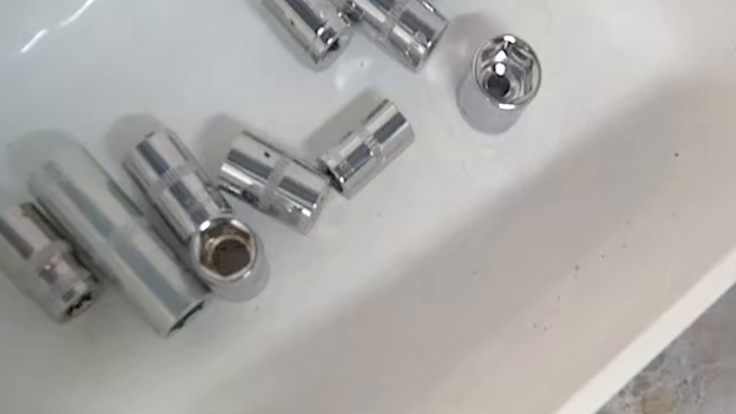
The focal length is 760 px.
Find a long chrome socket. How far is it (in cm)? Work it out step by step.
Position in the image: (76, 189)
Opposite edges: (47, 159), (185, 320)
Apparent span = √((185 - 47)² + (320 - 159)²) = 212 px
True span ≈ 5.0 cm
Distance from the camera = focal length · true span / apparent span = 760 · 5.0 / 212 = 17.9 cm
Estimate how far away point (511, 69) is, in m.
0.206
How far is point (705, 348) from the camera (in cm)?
23.1
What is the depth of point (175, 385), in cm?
19.6
